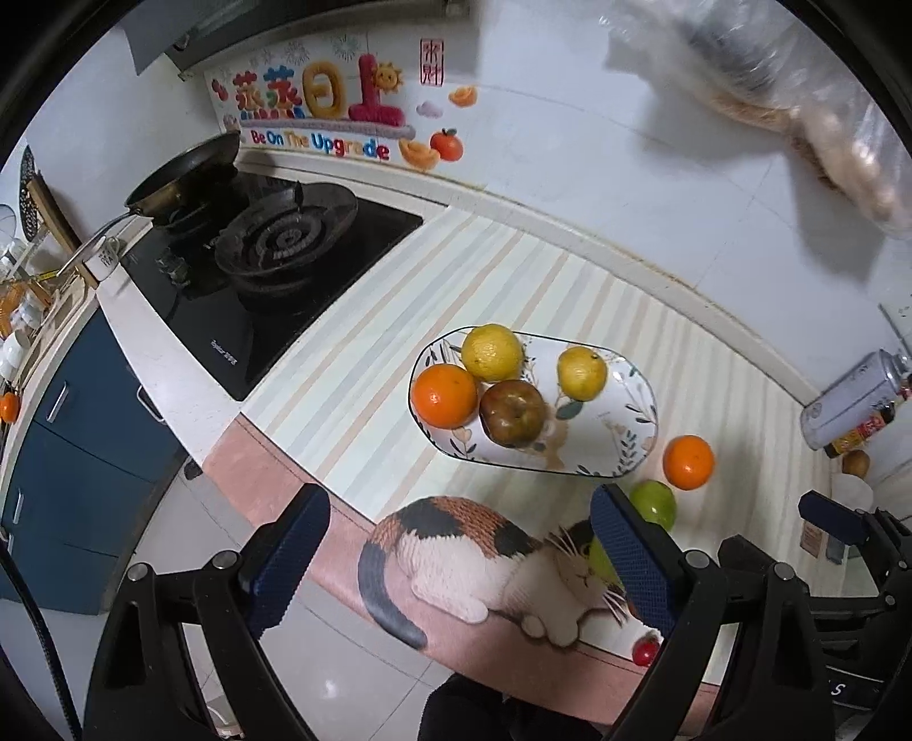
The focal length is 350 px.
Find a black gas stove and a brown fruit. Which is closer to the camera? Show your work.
Black gas stove: pixel (242, 268), depth ≈ 43.6 cm
Brown fruit: pixel (511, 410), depth ≈ 31.4 cm
Comparison: 31.4 < 43.6
Closer: brown fruit
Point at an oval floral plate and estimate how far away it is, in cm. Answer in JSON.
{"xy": [606, 436], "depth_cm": 36.3}
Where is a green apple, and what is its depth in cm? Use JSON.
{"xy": [654, 500], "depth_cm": 29.3}
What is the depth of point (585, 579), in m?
0.299
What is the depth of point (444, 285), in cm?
46.8
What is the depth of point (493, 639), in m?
0.270
